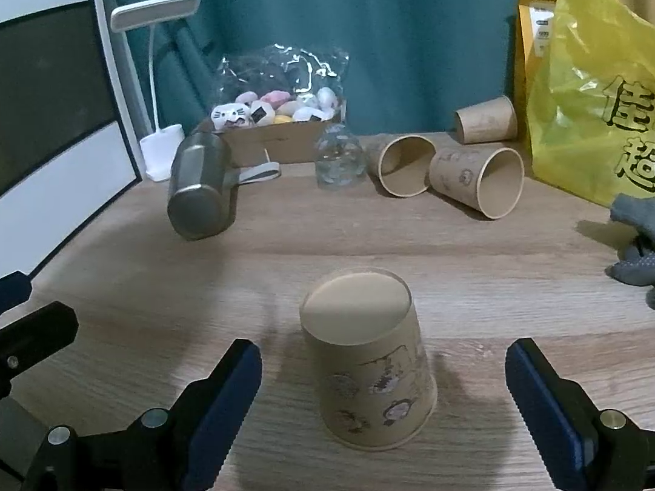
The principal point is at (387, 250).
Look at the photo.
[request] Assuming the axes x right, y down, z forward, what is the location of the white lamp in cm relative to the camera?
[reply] (-40.8, -17.6, 56.9)
